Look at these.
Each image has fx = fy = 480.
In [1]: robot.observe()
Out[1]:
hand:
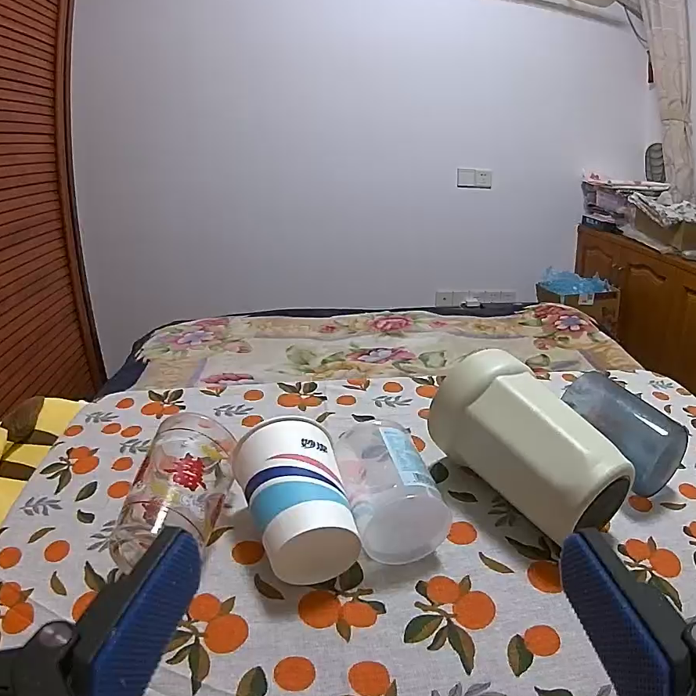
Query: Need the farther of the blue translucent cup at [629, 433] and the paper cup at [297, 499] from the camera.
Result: the blue translucent cup
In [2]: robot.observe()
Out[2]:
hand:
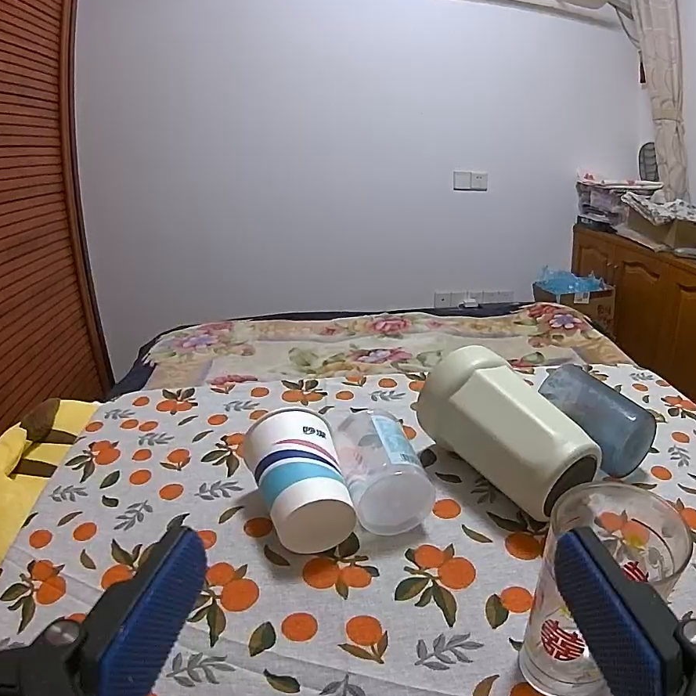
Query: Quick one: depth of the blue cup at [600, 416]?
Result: 14.2 inches
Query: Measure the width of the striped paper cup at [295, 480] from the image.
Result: 2.2 inches
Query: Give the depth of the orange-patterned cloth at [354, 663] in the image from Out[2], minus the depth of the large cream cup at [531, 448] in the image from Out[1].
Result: -2.0 inches
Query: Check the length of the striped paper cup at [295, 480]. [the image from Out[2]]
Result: 4.0 inches
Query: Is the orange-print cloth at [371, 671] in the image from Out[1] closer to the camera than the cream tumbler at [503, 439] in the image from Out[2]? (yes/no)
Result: yes
